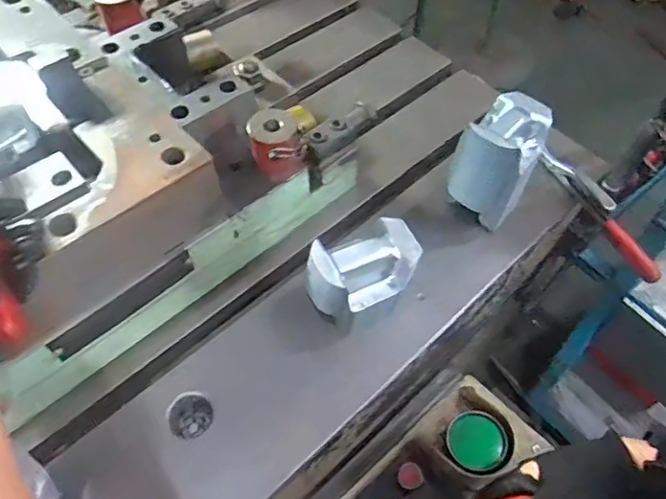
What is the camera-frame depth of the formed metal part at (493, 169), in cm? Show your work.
Edge pixels: (527, 95), (468, 210)
Physical size parallel to the image plane ≈ 15.6 cm
Size in pixels = √((527 − 468)² + (210 − 95)²) = 129 px
Focal length ≈ 570 px
Depth = focal length × physical size / size in pixels = 570 × 15.6 / 129 = 68.9 cm
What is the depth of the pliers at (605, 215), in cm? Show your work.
Edge pixels: (543, 148), (657, 282)
Physical size parallel to the image plane ≈ 22.4 cm
Size in pixels = √((657 − 543)² + (282 − 148)²) = 176 px
Depth = focal length × physical size / size in pixels = 570 × 22.4 / 176 = 72.5 cm
